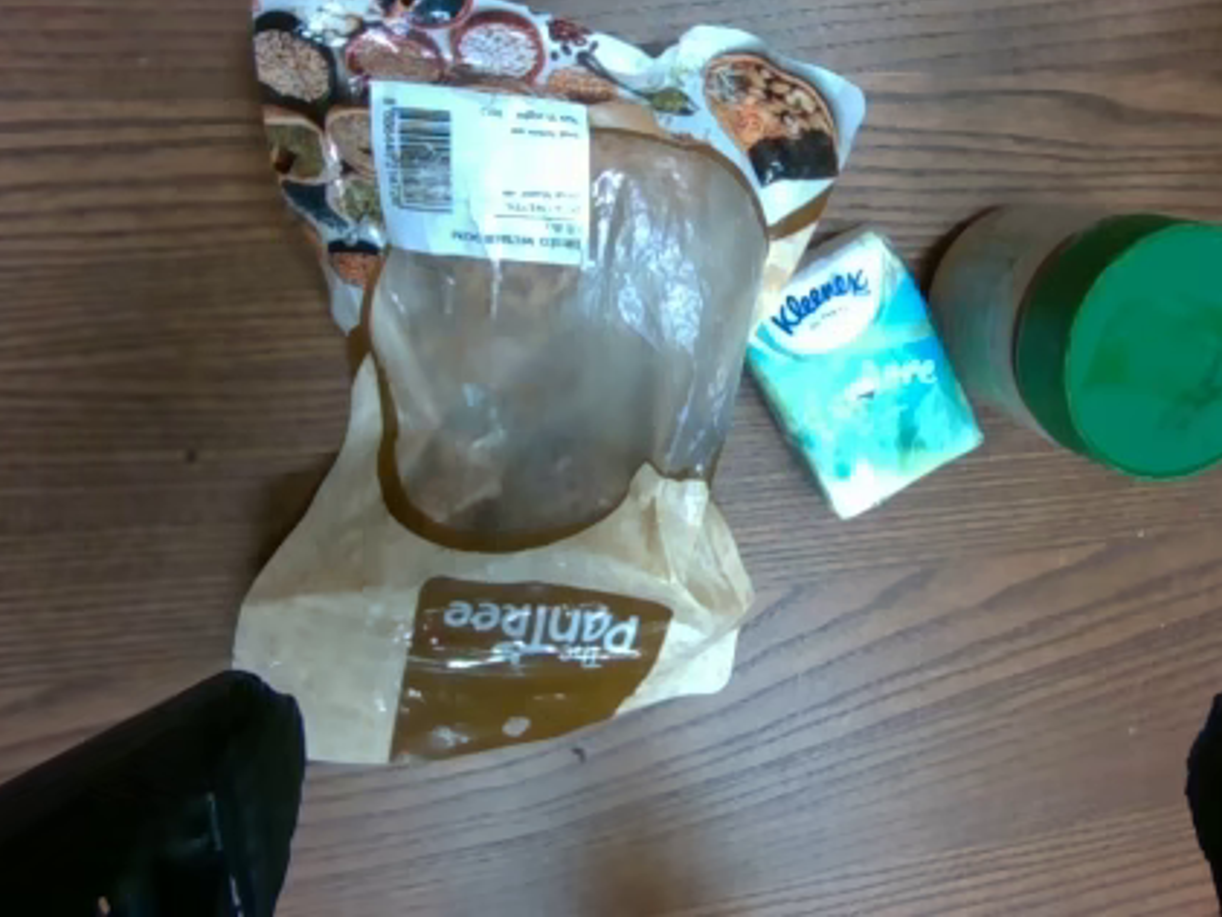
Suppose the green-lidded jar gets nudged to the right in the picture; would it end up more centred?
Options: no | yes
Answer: no
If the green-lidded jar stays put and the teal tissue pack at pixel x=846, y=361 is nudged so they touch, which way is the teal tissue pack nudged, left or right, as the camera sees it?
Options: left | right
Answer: right
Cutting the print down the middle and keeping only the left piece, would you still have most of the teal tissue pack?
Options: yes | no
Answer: no
